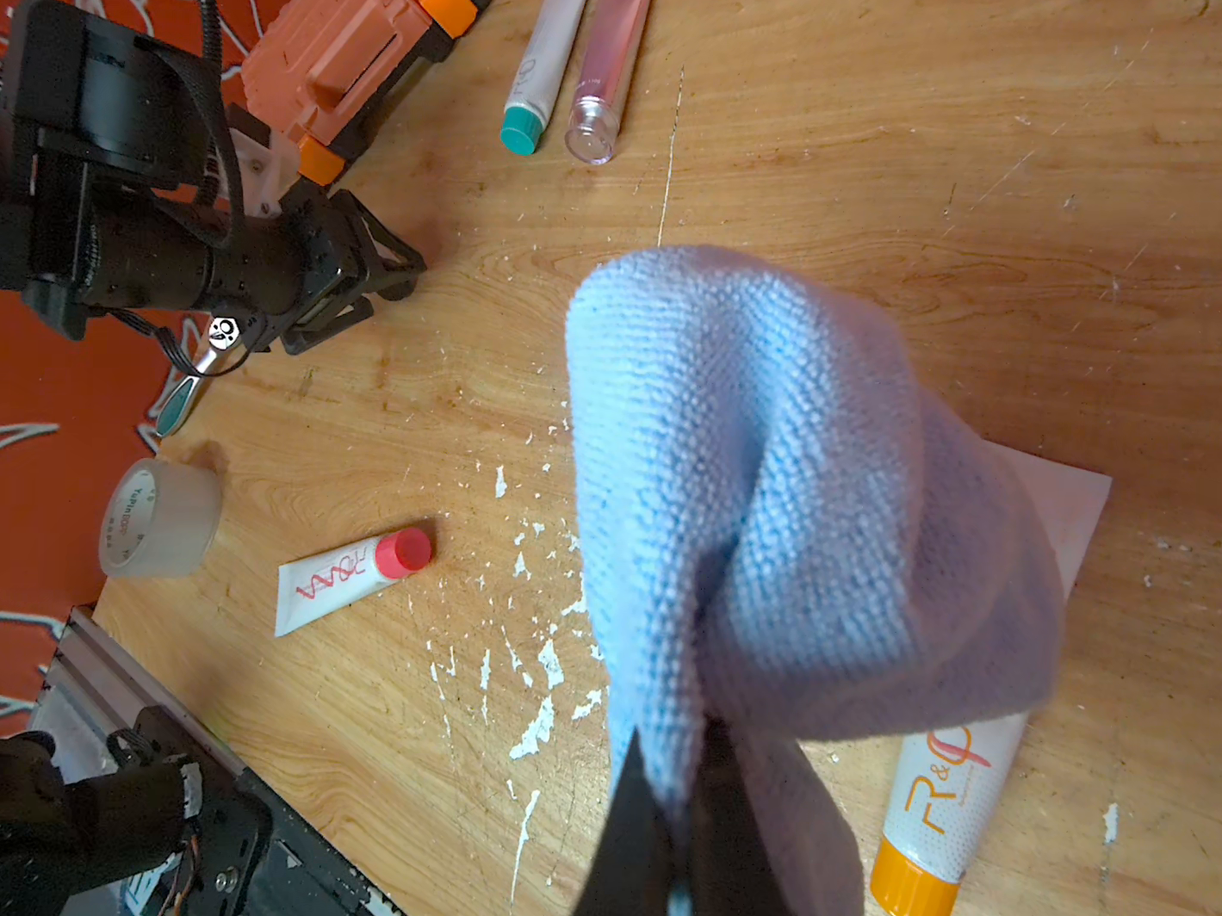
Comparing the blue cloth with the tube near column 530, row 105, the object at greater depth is the tube.
